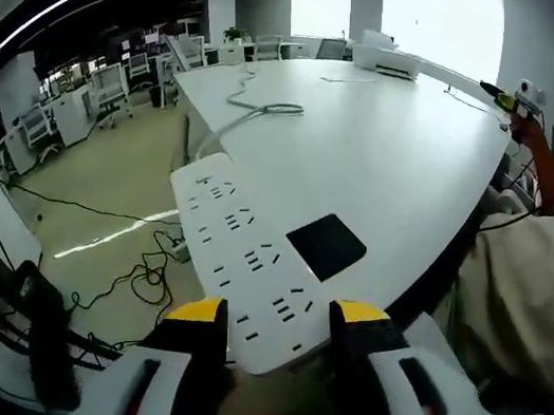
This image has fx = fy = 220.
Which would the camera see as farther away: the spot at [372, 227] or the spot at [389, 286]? The spot at [372, 227] is further.
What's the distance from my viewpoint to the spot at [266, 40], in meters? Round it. I'd estimate 2.63 m.
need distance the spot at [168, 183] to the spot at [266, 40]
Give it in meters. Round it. Estimated: 2.67 m.
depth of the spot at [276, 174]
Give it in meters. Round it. Maybe 0.25 m.
